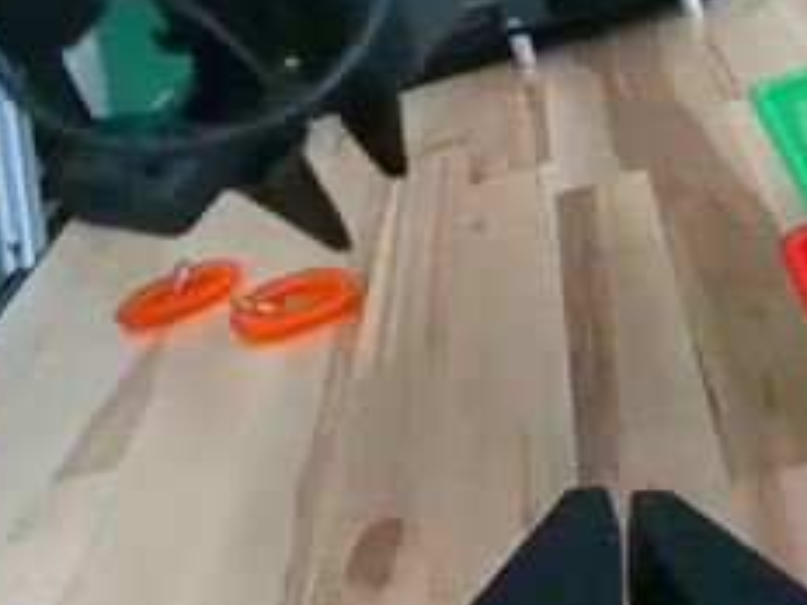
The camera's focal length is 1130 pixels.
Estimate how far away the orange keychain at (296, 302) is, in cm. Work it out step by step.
Actual size ≈ 6.0 cm
Edges: (231, 325), (356, 283)
Size in pixels = √((356 - 231)² + (325 - 283)²) = 132 px
Depth = focal length · actual size / size in pixels = 1130 · 6.0 / 132 = 51.4 cm
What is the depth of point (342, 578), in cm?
35.0
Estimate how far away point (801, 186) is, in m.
0.39
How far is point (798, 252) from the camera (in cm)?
31.7
